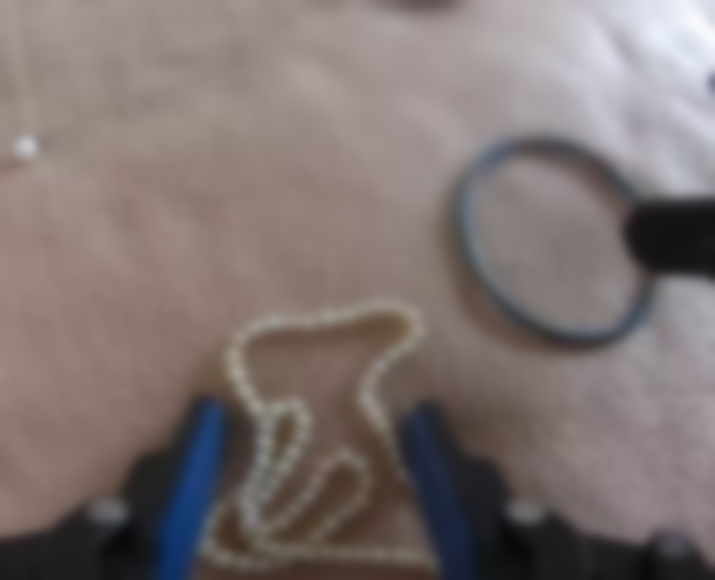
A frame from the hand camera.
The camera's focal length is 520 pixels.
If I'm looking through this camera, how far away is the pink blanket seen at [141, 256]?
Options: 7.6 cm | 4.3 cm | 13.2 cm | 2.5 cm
13.2 cm

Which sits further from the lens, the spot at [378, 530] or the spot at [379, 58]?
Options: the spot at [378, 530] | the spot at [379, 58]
the spot at [379, 58]

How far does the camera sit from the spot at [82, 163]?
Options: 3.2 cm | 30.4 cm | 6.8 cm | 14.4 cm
14.4 cm

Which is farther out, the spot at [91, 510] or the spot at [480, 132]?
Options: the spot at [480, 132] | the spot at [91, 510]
the spot at [480, 132]

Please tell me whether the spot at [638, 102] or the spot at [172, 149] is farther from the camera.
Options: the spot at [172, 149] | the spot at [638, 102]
the spot at [638, 102]

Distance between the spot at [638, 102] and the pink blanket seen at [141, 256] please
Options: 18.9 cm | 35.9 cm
18.9 cm

